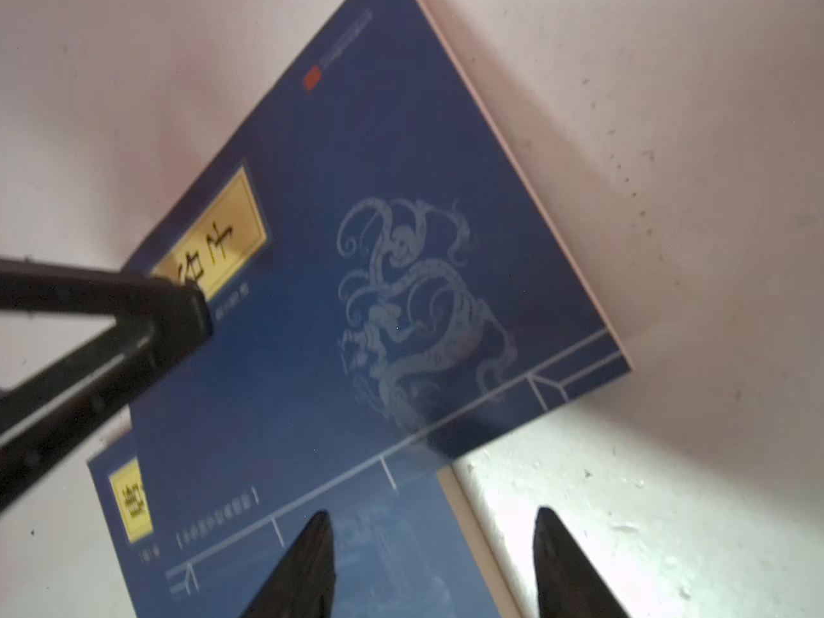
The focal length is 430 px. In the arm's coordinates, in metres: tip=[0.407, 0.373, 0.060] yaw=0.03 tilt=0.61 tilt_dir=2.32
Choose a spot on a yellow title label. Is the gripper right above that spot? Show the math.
Yellow title label: pixel (224, 237)
Going straight down, the gripper lands at: (500, 460)
Offset right in the picture ≈ -0.111 m
Offset up in the picture ≈ 0.068 m
Picture right, in the arm's axes = (cos(yaw), sin(yaw)) = (cos(0.03), sin(0.03)) = (1.000, 0.030)
Picture up, in the arm's axes = (-sin(yaw), cos(yaw)) = (-0.030, 1.000)
Move = offset right × picture right + offset up × picture up = -0.111 × (1.000, 0.030) + 0.068 × (-0.030, 1.000) = (-0.113, 0.065) m
New position = tip + move = (0.407, 0.373) + (-0.113, 0.065) = (0.294, 0.438) m
Length of the move = √((-0.113)² + 0.065²) = 0.130 m
Lined up (within 0.02 m)? 0.130 ≥ 0.02, so no
